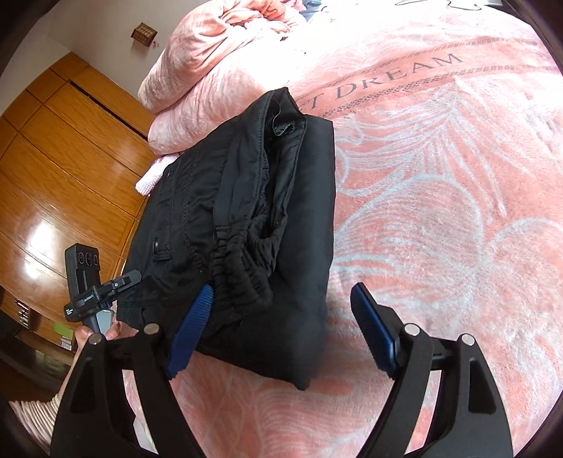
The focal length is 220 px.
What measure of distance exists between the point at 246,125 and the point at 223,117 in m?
0.460

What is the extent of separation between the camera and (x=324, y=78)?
0.322m

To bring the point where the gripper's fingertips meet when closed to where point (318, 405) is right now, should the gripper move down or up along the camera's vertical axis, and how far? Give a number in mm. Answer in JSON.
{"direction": "down", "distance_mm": 74}

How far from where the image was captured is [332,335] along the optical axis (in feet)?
0.407

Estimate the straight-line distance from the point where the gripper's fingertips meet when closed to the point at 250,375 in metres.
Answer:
0.085

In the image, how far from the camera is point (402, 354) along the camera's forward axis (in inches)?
2.40

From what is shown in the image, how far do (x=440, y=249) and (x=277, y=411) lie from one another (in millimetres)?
153

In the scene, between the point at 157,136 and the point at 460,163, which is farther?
the point at 157,136

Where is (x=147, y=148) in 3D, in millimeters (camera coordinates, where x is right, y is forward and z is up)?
(-1402, 1811, 860)

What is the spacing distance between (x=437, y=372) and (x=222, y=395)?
0.567 feet

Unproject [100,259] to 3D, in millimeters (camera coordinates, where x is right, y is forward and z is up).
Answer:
(-1541, 1327, -235)

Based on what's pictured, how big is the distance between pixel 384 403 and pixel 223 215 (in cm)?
14.4

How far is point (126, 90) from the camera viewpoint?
1560 millimetres

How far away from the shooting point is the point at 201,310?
8.9cm

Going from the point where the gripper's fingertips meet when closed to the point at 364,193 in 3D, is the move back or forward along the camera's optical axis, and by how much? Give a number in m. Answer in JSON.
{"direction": "forward", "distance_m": 0.029}

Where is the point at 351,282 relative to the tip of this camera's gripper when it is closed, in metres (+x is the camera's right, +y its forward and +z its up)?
(0.044, 0.005, 0.003)

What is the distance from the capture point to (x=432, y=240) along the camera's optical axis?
109mm

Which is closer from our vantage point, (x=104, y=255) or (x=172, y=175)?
(x=172, y=175)

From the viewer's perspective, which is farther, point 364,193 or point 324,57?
point 324,57

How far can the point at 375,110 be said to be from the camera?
7.59 inches

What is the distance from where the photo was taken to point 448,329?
0.263 ft

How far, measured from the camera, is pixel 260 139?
124mm

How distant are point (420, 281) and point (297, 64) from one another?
2.017 feet

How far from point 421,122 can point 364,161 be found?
7.1cm

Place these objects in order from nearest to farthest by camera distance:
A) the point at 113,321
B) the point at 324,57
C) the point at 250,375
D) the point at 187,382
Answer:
the point at 250,375
the point at 187,382
the point at 113,321
the point at 324,57

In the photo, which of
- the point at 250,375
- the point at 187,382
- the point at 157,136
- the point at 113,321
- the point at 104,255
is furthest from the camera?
the point at 104,255

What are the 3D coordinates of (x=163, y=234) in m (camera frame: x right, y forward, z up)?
(-0.115, 0.186, -0.003)
